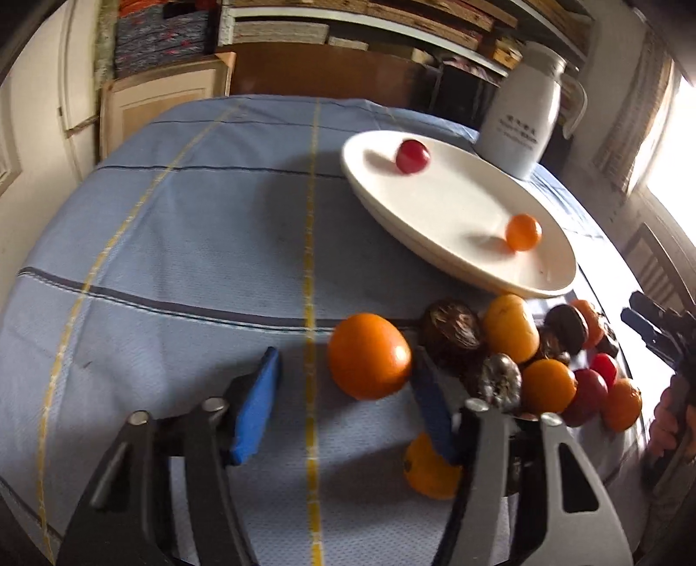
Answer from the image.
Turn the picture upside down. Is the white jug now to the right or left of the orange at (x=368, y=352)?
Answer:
left
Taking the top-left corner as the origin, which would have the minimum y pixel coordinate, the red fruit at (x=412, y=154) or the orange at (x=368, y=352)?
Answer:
the red fruit
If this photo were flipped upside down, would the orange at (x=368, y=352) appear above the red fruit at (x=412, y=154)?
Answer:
yes
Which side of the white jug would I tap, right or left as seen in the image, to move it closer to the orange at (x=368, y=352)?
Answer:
right
